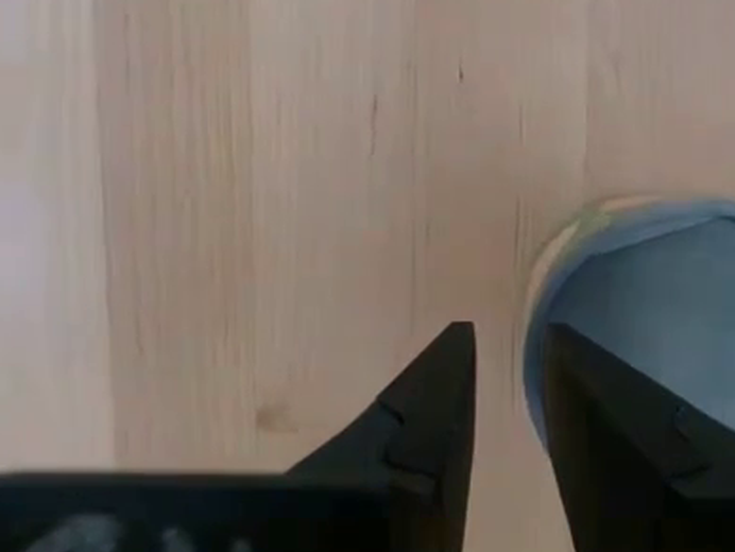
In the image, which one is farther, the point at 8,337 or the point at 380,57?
the point at 8,337

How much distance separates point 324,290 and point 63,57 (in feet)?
0.338

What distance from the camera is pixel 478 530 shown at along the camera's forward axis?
184 mm

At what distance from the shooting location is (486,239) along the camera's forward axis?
17.0cm

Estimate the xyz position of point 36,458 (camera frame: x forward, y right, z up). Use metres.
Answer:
(0.213, -0.105, -0.058)

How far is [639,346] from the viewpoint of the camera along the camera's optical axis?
11.4 centimetres

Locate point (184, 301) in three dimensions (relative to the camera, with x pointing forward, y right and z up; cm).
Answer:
(19.4, -5.4, -0.7)

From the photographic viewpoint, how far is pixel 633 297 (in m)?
0.112

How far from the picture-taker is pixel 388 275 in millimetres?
178

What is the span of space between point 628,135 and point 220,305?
0.128 meters

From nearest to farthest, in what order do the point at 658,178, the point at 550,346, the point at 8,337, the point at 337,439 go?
1. the point at 337,439
2. the point at 550,346
3. the point at 658,178
4. the point at 8,337

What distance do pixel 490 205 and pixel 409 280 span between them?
32mm

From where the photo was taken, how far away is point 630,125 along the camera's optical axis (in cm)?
15.7

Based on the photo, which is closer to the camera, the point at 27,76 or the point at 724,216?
the point at 724,216

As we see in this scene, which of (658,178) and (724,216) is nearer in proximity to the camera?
(724,216)

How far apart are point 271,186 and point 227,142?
0.059 ft

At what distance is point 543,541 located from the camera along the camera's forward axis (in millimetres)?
180

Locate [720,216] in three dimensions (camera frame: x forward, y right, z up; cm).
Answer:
(10.5, 6.6, 1.1)

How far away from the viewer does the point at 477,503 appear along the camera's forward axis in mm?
183

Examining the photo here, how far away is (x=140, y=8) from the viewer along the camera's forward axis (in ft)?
0.599

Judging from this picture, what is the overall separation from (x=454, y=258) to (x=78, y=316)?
0.388 ft

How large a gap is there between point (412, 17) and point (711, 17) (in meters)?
0.080

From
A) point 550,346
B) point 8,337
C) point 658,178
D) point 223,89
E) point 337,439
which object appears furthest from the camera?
point 8,337
